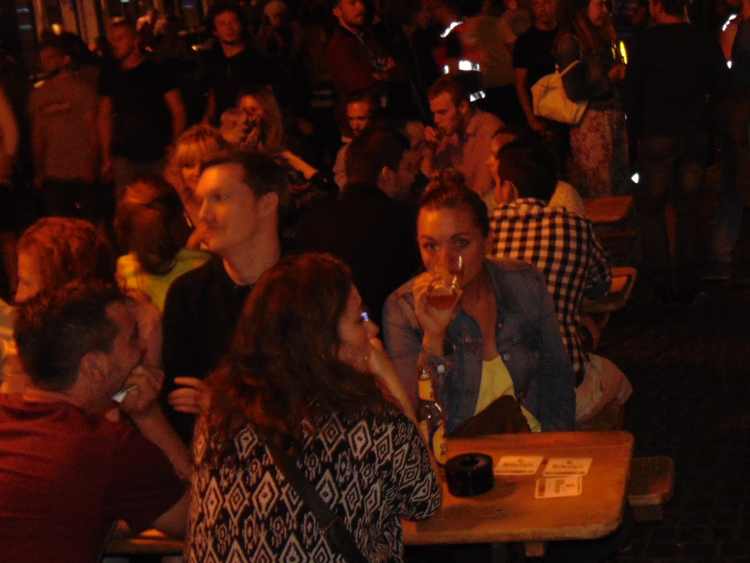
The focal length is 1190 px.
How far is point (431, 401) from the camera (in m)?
2.53
